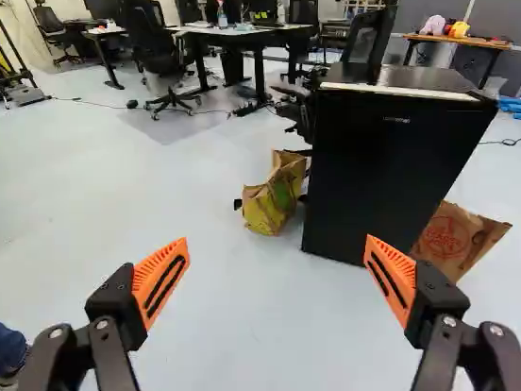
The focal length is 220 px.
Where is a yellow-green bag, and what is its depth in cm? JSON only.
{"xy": [270, 202], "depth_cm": 119.9}
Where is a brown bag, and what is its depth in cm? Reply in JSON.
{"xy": [457, 238], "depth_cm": 98.8}
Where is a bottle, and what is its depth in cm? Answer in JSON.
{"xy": [222, 19], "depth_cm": 197.3}
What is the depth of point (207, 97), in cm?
300.7
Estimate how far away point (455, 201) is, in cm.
144.0
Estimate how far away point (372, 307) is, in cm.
94.1
